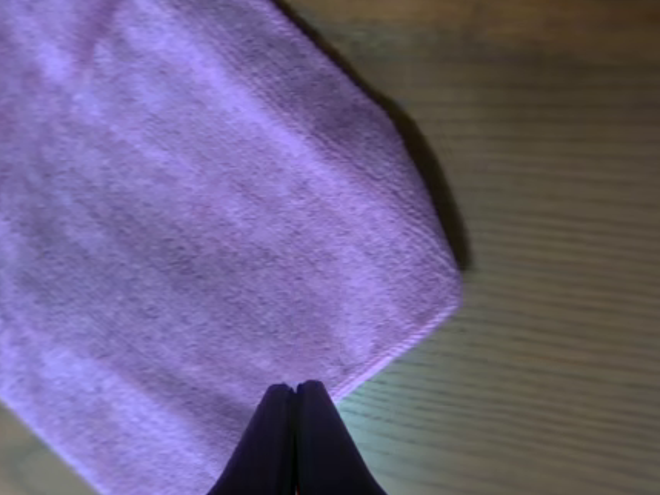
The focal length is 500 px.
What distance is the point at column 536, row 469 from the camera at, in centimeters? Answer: 19.8 cm
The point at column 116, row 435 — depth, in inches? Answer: 7.7 in
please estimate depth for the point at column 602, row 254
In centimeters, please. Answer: 16.4 cm
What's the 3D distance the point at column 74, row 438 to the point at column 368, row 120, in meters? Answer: 0.173 m
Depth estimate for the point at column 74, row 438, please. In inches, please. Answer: 7.8 in
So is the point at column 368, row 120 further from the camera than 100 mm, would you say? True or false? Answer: true
